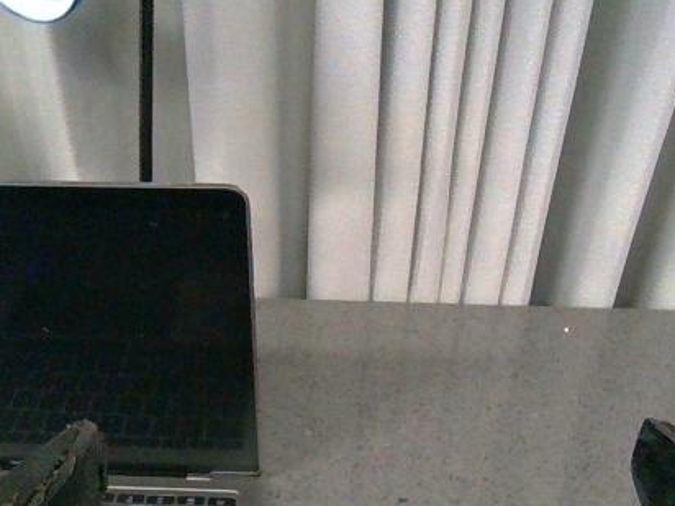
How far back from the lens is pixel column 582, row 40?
Approx. 0.512m.
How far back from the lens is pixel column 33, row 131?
Approx. 0.596m.
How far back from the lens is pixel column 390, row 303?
Approx. 0.636m.
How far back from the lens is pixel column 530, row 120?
Approx. 0.539m.
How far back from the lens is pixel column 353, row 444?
Approx. 0.461m.
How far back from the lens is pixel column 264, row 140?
Approx. 0.564m.
